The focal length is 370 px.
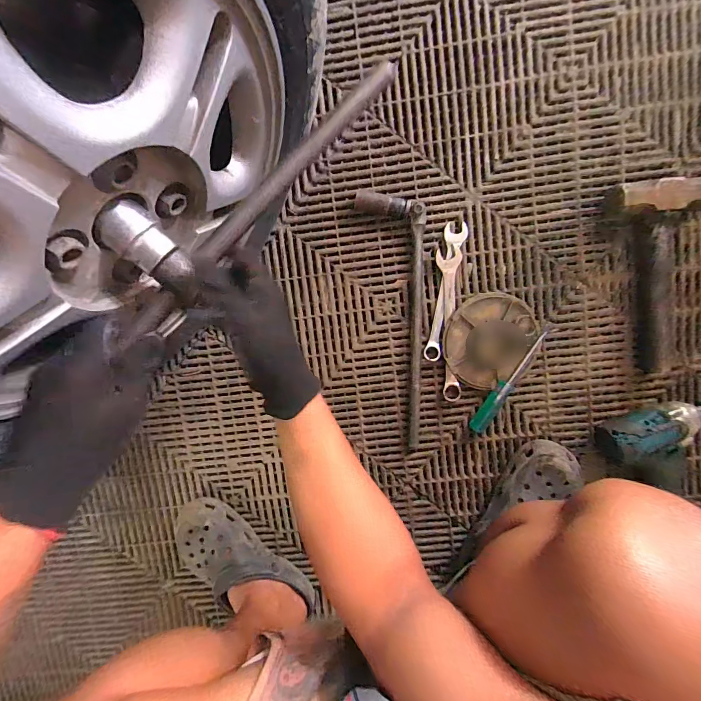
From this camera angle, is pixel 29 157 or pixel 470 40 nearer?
pixel 29 157

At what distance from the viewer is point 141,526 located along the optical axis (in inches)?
24.04

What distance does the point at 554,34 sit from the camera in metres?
0.492

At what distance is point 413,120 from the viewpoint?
52.5 centimetres

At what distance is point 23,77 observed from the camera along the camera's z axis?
0.180 metres

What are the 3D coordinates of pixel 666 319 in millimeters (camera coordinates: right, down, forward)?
(456, -44, 533)

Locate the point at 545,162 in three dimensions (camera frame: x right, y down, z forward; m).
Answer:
(0.275, -0.265, 0.519)

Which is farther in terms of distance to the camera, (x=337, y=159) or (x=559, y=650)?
(x=337, y=159)

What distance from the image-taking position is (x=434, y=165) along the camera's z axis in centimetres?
53.2

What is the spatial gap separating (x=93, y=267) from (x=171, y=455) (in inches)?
15.25

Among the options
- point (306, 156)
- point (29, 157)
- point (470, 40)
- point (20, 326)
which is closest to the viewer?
point (29, 157)

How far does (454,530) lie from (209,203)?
57.2 centimetres

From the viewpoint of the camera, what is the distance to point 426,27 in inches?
19.82

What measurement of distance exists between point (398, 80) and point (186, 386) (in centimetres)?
55.1

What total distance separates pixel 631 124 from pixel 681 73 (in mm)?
78

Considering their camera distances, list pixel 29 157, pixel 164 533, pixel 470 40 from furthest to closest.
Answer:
pixel 164 533 > pixel 470 40 > pixel 29 157

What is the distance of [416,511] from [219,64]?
603 millimetres

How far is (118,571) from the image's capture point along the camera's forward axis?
616mm

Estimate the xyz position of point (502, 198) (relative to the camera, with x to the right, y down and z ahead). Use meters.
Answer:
(0.220, -0.219, 0.533)

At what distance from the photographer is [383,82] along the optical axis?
1.062 feet

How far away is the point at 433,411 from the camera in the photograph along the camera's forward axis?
57.4cm

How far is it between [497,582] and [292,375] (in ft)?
0.706

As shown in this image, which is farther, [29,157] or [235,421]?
[235,421]
